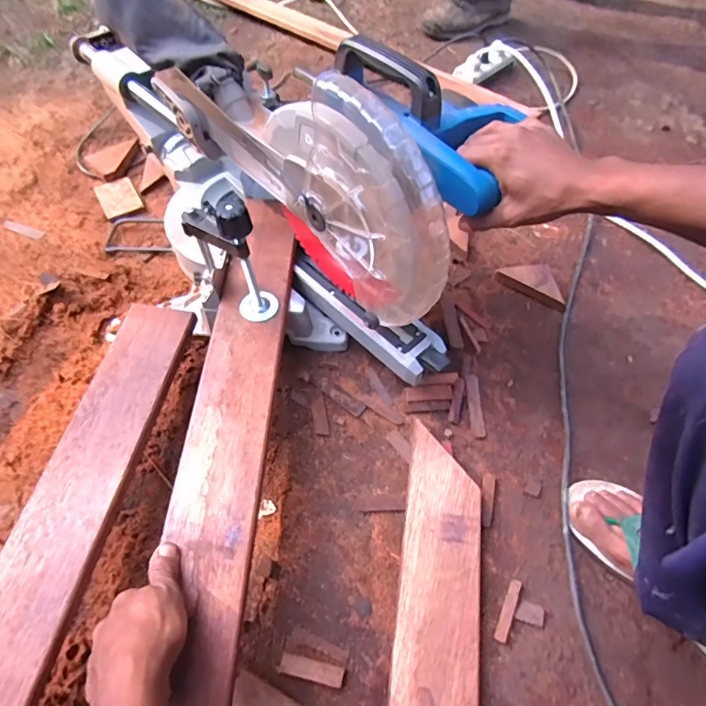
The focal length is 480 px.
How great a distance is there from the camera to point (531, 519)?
0.579 meters

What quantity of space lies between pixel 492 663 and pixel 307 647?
0.642 ft

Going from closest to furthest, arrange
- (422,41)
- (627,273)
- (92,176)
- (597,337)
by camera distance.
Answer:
(597,337) < (627,273) < (92,176) < (422,41)

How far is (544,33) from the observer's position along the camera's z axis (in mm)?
1238

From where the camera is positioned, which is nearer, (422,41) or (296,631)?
(296,631)

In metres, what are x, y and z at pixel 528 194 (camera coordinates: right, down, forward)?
(0.163, -0.146, 0.433)

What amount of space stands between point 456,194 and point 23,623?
565mm

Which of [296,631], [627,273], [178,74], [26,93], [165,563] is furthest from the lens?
[26,93]

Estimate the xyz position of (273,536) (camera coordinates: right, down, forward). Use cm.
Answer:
(-9.4, 21.7, 56.6)

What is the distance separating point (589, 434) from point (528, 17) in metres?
1.244

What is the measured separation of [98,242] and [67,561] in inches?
21.13

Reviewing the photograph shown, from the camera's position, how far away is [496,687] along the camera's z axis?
48.9 cm

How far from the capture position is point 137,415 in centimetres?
55.4

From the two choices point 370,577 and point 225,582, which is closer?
point 225,582

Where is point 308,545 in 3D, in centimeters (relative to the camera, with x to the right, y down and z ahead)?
(-5.2, 22.6, 56.2)

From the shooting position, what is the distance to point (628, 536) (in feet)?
1.703

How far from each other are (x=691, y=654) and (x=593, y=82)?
1.130 metres

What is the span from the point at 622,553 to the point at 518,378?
25.1 centimetres

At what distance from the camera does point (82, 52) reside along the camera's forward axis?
786mm

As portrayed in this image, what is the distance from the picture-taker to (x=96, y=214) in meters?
0.849

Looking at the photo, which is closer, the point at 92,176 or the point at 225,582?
the point at 225,582

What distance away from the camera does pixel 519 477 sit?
605mm

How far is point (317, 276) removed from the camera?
26.96 inches
